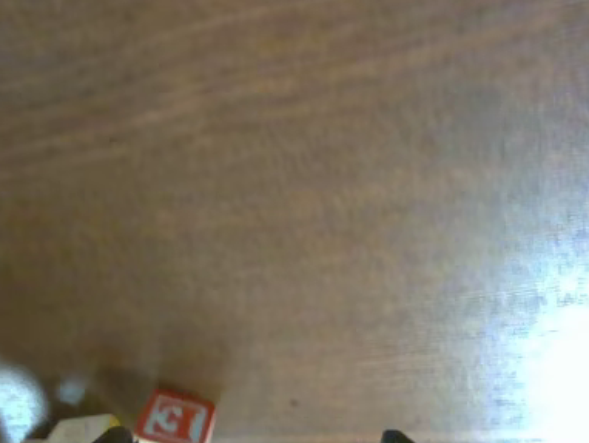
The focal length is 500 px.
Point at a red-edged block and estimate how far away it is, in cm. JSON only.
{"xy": [176, 417], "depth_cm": 21.7}
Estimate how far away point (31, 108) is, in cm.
17.7
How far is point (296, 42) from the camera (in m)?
0.154
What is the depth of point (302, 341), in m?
0.203
